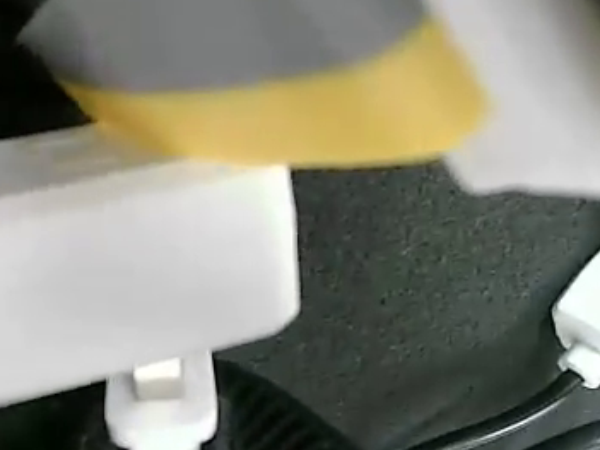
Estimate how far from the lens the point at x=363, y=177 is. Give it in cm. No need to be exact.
16
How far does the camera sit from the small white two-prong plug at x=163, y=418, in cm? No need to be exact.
11
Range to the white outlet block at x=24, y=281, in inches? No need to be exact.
3
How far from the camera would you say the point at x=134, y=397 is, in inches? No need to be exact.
4
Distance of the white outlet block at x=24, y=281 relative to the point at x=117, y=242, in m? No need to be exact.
0.01
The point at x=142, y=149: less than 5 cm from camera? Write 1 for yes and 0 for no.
0
